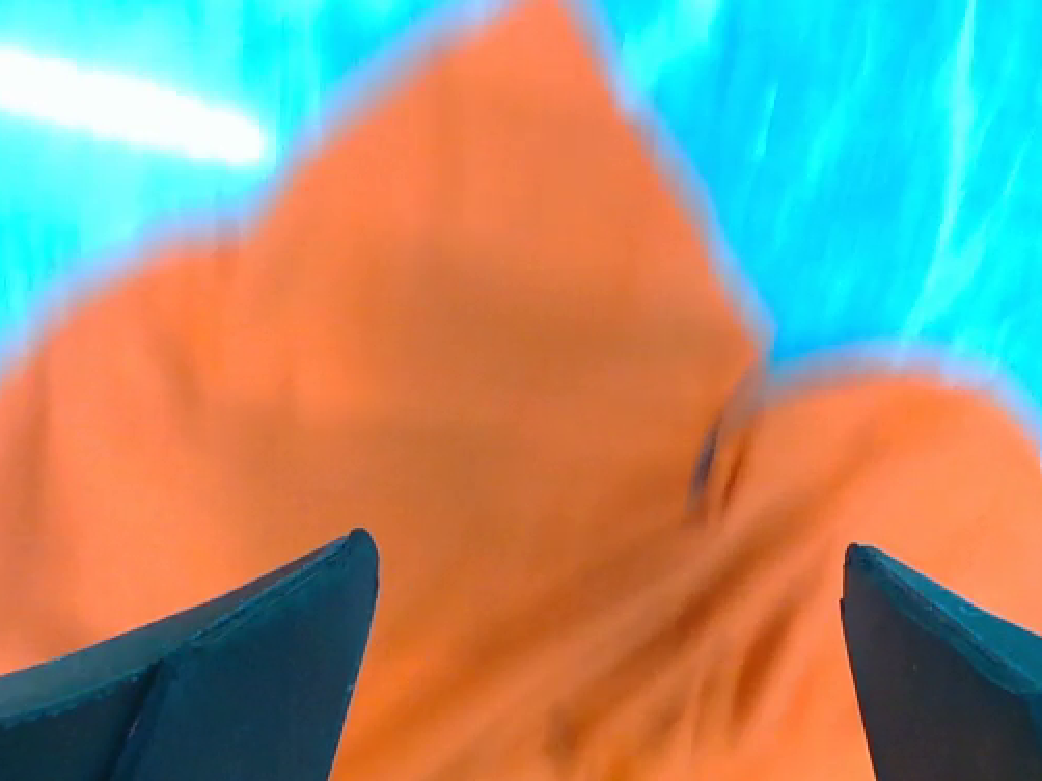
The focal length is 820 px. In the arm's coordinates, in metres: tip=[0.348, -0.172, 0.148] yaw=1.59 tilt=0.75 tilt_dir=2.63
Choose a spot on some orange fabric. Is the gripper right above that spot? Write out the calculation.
Orange fabric: pixel (472, 347)
Going straight down, the gripper lands at: (449, 423)
Error right in the image ≈ 0.008 m
Error up in the image ≈ 0.024 m
Image right, in the arm's axes = (cos(yaw), sin(yaw)) = (cos(1.59), sin(1.59)) = (-0.019, 1.000)
Image up, in the arm's axes = (-sin(yaw), cos(yaw)) = (-1.000, -0.019)
Move = error right × image right + error up × image up = 0.008 × (-0.019, 1.000) + 0.024 × (-1.000, -0.019) = (-0.024, 0.008) m
Goal = tip + move = (0.348, -0.172) + (-0.024, 0.008) = (0.324, -0.164) m
Length of the move = √((-0.024)² + 0.008²) = 0.025 m
Lined up (within 0.02 m)? 0.025 ≥ 0.02, so no
